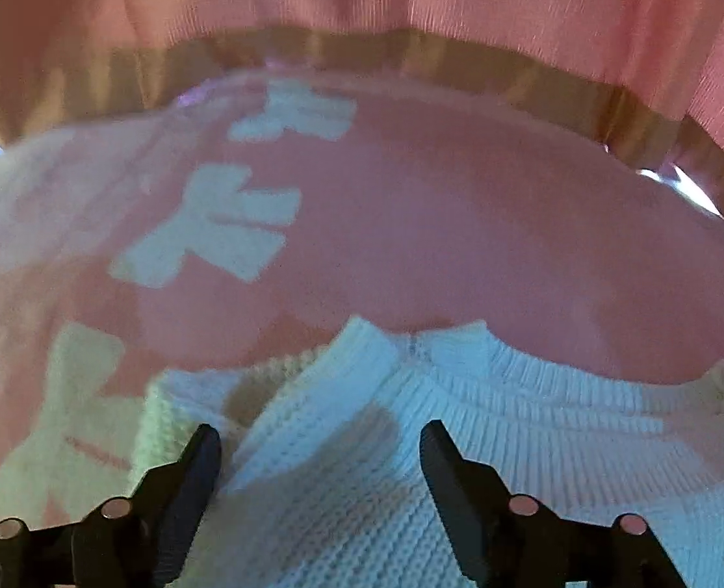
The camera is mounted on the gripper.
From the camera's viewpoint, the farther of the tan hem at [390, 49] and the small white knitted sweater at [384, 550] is the tan hem.
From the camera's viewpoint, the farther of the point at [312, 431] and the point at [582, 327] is the point at [582, 327].
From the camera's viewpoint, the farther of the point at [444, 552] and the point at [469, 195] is the point at [469, 195].
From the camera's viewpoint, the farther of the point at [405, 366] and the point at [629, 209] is the point at [629, 209].
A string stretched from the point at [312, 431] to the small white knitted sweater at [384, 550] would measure 1.9 in.
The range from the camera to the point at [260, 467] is 4.5 in.
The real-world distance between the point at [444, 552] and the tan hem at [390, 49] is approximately 14.1 in.
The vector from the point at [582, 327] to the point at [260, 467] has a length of 7.5 in.
